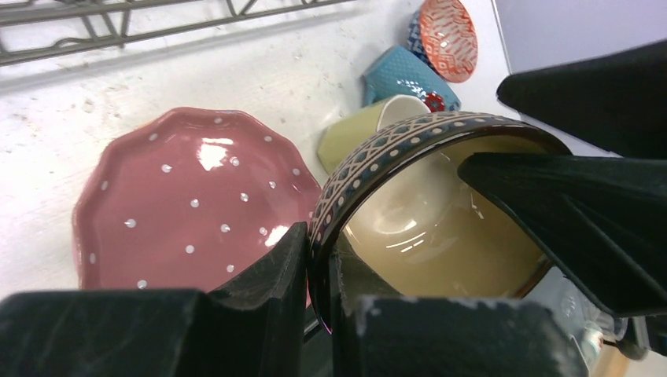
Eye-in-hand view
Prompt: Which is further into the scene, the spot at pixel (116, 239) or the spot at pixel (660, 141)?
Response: The spot at pixel (116, 239).

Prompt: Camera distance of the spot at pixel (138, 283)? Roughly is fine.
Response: 23cm.

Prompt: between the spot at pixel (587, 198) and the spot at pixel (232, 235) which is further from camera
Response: The spot at pixel (232, 235).

